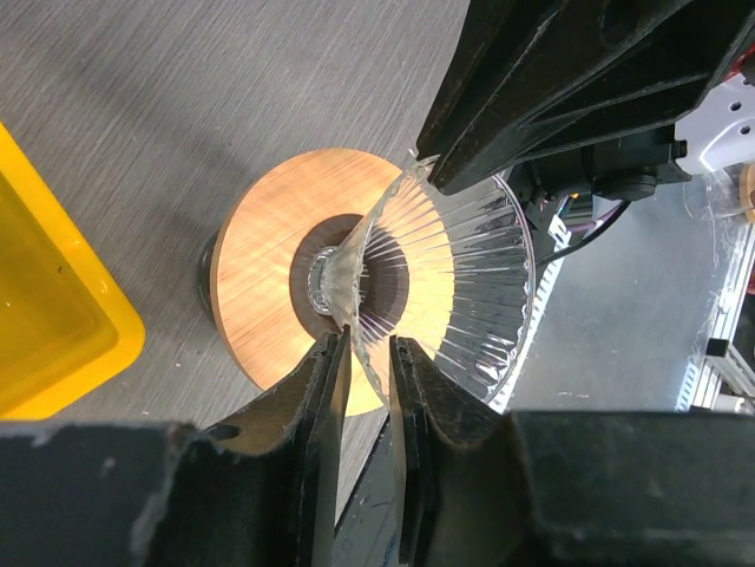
Q1. Tell me how far the end effector's fingertips are from the yellow tray located at [72, 331].
[1] 3.7 cm
[2] 6.7 cm
[3] 21.2 cm
[4] 11.9 cm
A1. 3

